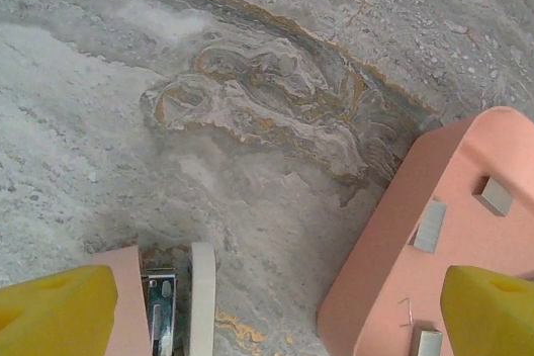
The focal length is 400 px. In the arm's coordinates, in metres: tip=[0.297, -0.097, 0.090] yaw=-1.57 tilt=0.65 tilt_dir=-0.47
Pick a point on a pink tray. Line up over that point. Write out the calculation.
Pink tray: pixel (498, 144)
Spot straight below the gripper: (218, 245)
Gap right in the image ~ 0.125 m
Gap up in the image ~ 0.044 m
Image right, in the arm's axes = (cos(yaw), sin(yaw)) = (cos(-1.57), sin(-1.57)) = (0.001, -1.000)
Image up, in the arm's axes = (-sin(yaw), cos(yaw)) = (1.000, 0.001)
Move = gap right * image right + gap up * image up = 0.125 * (0.001, -1.000) + 0.044 * (1.000, 0.001) = (0.044, -0.125) m
New position = tip + move = (0.297, -0.097) + (0.044, -0.125) = (0.341, -0.222) m
Length of the move = sqrt(0.044**2 + (-0.125)**2) = 0.133 m
Lined up before moving (within 0.02 m)? 0.133 >= 0.02, so no
